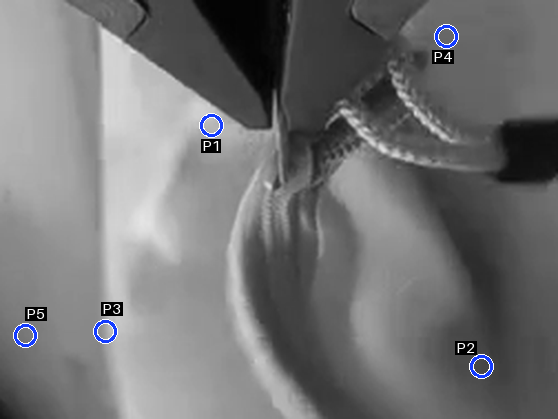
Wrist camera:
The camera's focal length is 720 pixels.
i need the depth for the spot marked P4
20.3 cm
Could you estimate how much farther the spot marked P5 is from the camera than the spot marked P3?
6.1 cm
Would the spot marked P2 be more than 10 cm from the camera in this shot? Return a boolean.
true
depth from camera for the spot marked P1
18.5 cm
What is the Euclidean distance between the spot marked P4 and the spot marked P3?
24.7 cm
